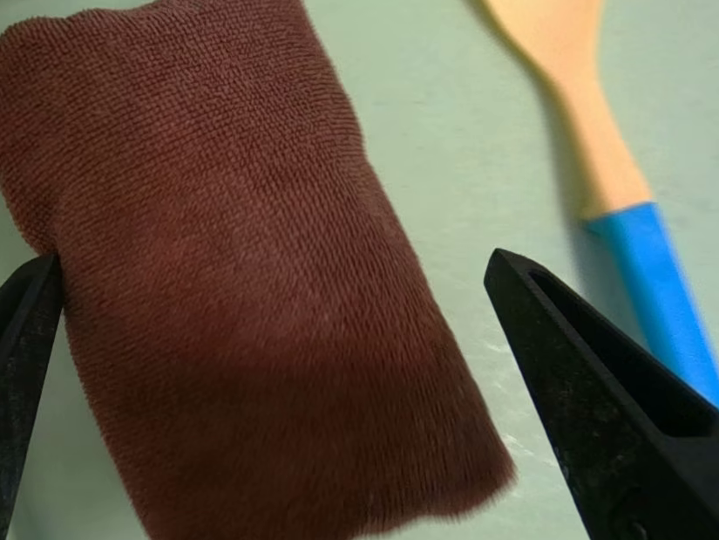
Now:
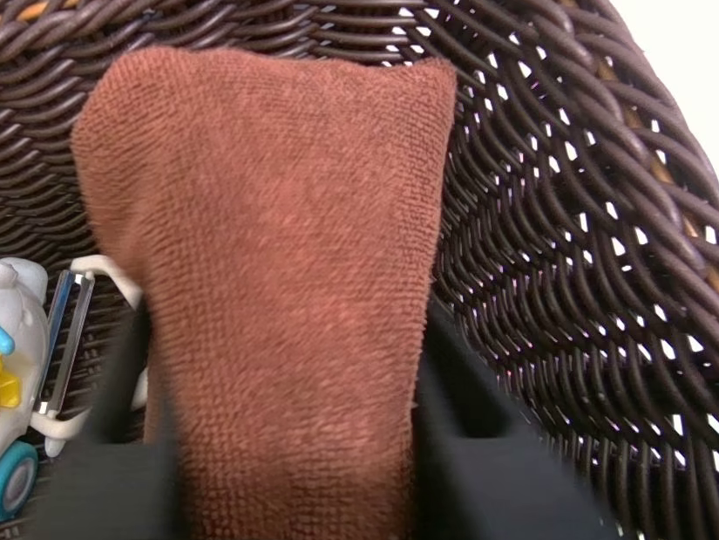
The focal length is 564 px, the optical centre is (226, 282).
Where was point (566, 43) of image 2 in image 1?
out of view
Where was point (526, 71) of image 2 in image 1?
out of view
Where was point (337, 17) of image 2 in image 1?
out of view
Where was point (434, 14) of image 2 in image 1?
out of view
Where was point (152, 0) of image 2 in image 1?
out of view
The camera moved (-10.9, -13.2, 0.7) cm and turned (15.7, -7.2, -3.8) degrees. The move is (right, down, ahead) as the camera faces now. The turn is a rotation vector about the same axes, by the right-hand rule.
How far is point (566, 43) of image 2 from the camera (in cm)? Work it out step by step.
Same point in image 1: out of view, so can't triangulate
Depth: about 12.4 cm
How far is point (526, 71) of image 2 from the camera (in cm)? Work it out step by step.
Same point in image 1: out of view, so can't triangulate
Depth: about 13.5 cm
